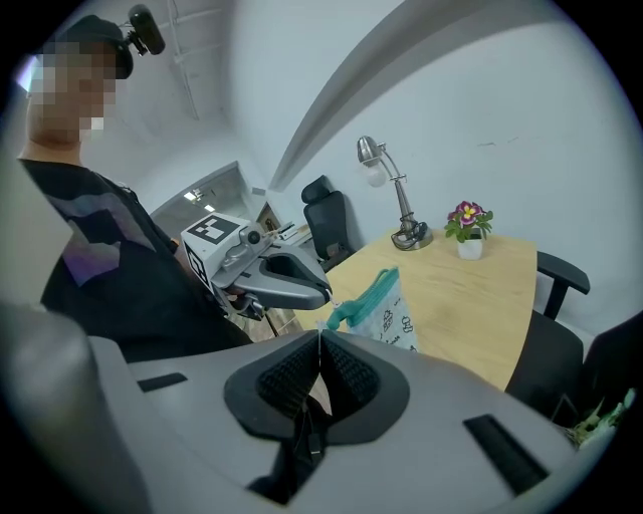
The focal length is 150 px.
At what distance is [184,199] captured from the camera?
278.9 cm

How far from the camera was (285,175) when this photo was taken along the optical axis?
174.1 cm

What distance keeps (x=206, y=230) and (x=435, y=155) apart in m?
0.79

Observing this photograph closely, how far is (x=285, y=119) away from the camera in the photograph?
2.742 feet

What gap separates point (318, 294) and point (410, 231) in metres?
0.51

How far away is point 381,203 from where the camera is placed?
0.88m

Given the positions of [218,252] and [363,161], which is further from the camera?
[363,161]

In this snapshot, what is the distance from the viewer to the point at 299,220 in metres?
2.23

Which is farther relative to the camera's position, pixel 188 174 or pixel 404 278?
pixel 188 174

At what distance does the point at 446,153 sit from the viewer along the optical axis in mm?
420

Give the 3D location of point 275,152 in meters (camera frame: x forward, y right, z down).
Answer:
(1.253, -0.423, -0.996)

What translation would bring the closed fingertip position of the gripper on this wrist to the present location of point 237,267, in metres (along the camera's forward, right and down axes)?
(0.066, -0.094, -0.039)

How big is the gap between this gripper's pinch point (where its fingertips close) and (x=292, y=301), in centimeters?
4.6

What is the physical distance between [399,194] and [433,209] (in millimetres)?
310

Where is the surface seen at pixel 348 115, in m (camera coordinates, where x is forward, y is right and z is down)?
(0.648, 0.155, -0.771)

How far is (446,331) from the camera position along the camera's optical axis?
0.22 meters

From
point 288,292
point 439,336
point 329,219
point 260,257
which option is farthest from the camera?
point 329,219

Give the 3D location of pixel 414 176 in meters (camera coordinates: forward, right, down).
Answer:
(0.600, 0.448, -0.378)

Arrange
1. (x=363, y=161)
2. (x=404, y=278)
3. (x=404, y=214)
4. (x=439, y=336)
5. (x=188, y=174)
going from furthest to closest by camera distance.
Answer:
1. (x=188, y=174)
2. (x=404, y=214)
3. (x=404, y=278)
4. (x=363, y=161)
5. (x=439, y=336)

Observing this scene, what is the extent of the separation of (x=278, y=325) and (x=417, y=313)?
1629mm

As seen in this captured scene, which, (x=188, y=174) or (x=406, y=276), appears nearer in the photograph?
(x=406, y=276)

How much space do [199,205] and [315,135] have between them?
3.61 meters

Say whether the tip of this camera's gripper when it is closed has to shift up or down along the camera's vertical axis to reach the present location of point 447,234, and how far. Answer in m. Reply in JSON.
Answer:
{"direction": "up", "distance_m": 0.109}

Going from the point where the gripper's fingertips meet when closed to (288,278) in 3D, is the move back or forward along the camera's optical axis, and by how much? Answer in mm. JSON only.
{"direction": "forward", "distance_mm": 56}

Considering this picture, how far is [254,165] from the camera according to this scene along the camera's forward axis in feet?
6.61

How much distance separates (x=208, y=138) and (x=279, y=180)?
1418mm

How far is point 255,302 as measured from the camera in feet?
0.58
